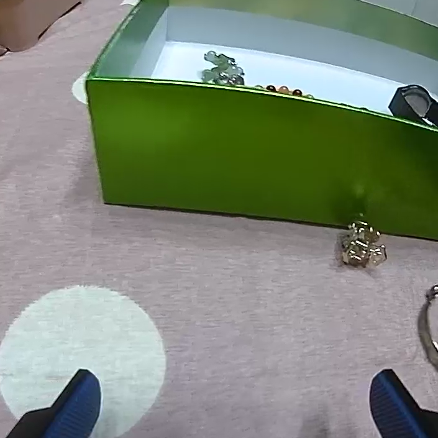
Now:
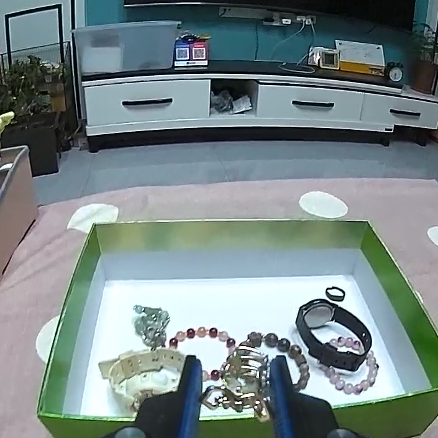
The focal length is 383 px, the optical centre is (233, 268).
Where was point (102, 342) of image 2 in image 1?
hidden
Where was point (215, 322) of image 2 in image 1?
[296, 89]
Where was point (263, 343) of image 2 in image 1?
hidden
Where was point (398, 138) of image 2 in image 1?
out of view
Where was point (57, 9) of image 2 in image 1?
out of view
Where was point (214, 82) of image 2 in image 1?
out of view
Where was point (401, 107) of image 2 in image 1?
out of view
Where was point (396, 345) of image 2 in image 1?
out of view
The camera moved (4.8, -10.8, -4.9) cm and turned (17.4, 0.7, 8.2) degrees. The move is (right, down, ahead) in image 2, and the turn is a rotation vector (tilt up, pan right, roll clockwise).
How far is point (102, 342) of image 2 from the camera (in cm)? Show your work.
Match in image 1: hidden, so can't triangulate
Depth by eye ≈ 32.5 cm
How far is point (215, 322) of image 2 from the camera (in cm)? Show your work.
Match in image 1: (296, 89)
Lens distortion: too large to triangulate
Depth by eye ≈ 35.4 cm
